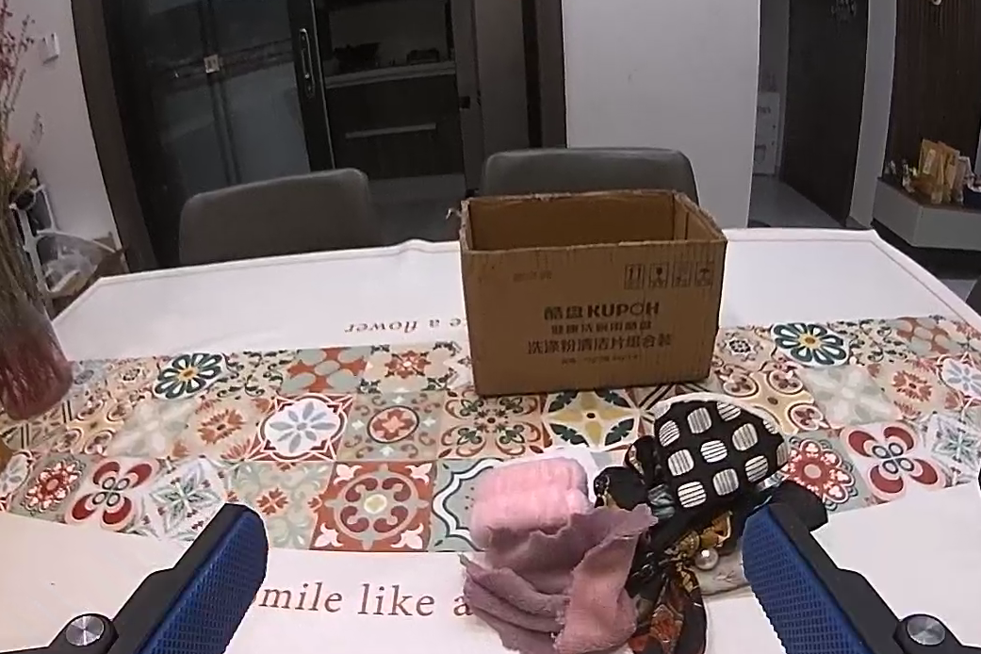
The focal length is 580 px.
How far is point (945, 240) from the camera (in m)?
2.090
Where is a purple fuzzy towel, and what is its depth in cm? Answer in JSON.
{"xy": [549, 590], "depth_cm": 34.3}
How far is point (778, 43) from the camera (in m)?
3.161
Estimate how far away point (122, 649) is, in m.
0.064
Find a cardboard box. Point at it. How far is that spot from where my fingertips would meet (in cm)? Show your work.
Where the fingertips would meet: pixel (503, 495), depth ≈ 13.1 cm
Cardboard box: pixel (581, 287), depth ≈ 48.9 cm
Forward = object depth - fingertip depth = 48.9 - 13.1 = 35.8 cm
Right of the fingertips ≈ 6.6 cm
Down from the fingertips ≈ -8.3 cm
Straight-line distance = √(forward² + right² + down²) = √(35.8² + 6.6² + (-8.3)²) = 37.3 cm
